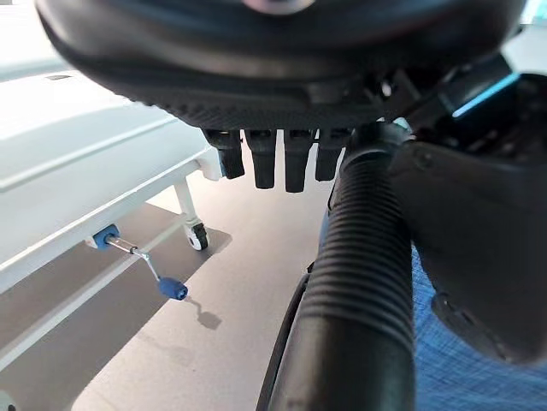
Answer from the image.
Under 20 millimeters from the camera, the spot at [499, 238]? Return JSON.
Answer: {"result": false}
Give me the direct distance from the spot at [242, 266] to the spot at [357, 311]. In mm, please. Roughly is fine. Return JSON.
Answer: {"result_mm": 744}
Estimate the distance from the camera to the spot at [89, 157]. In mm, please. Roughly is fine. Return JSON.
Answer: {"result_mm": 338}
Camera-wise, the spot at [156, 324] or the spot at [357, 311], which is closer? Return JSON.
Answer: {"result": "spot at [357, 311]"}
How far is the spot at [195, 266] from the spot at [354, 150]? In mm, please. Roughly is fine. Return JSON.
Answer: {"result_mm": 752}
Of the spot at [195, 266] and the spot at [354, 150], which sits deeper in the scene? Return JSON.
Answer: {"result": "spot at [195, 266]"}
